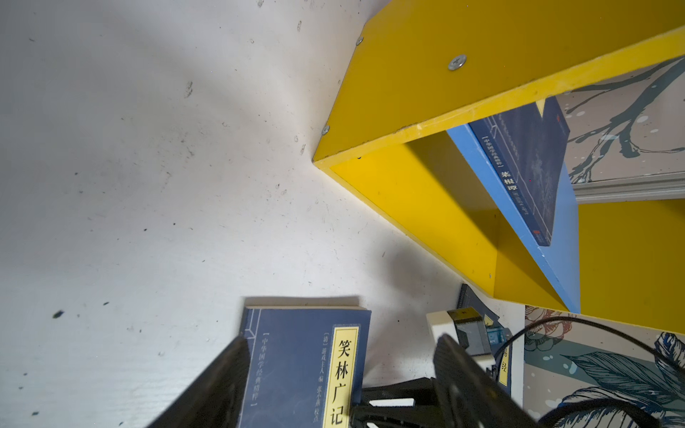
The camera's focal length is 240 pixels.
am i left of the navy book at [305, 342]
No
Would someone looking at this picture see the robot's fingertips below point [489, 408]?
No
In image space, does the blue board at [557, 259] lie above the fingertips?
Yes
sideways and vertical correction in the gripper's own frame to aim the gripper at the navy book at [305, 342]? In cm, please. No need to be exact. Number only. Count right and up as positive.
[-3, -11]
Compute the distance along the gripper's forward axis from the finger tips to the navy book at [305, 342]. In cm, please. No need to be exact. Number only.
8
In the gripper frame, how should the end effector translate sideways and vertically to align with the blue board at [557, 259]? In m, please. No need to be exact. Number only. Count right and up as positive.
[0.28, -0.11]
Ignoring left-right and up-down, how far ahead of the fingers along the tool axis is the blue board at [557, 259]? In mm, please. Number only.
186
